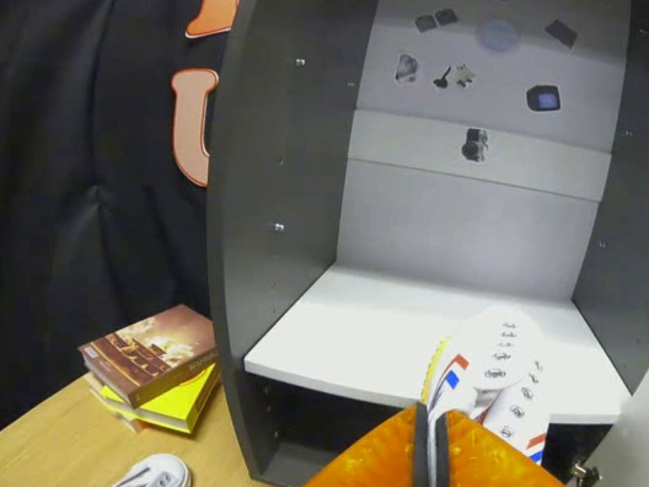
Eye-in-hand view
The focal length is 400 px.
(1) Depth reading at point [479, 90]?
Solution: 44.0cm
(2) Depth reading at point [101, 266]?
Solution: 90.0cm
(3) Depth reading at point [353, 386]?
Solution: 29.4cm
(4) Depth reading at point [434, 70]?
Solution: 45.1cm
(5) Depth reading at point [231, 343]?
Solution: 30.4cm
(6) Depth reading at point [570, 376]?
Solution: 29.1cm
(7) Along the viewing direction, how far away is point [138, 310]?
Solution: 97.2cm
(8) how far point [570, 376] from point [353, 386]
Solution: 19.4cm
